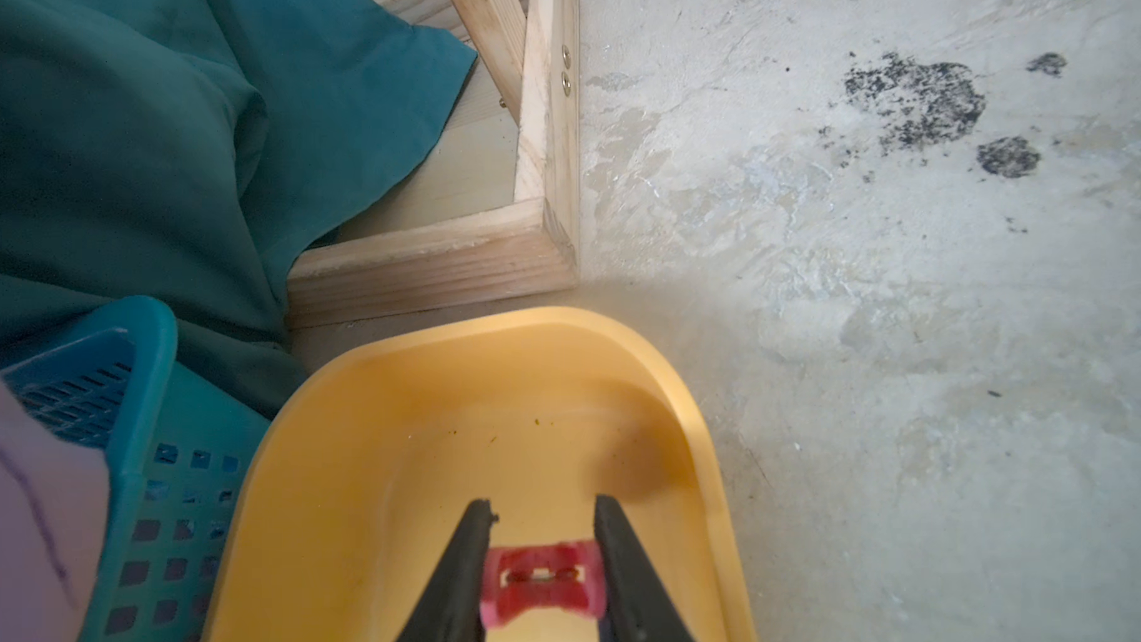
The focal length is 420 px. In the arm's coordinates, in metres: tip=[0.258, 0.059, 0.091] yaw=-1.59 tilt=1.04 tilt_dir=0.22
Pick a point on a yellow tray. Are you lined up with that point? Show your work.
Yellow tray: at (396, 428)
Where the gripper would land if lowered straight down: (619, 533)
Gap right in the image ≈ -0.095 m
Gap up in the image ≈ 0.038 m
Image right, in the arm's axes = (cos(yaw), sin(yaw)) = (cos(-1.59), sin(-1.59)) = (-0.019, -1.000)
Image up, in the arm's axes = (-sin(yaw), cos(yaw)) = (1.000, -0.019)
Move = gap right × image right + gap up × image up = -0.095 × (-0.019, -1.000) + 0.038 × (1.000, -0.019) = (0.040, 0.094) m
New position = tip + move = (0.258, 0.059) + (0.040, 0.094) = (0.298, 0.153) m
Length of the move = √(0.040² + 0.094²) = 0.102 m
Lined up (within 0.02 m)? 0.102 ≥ 0.02, so no
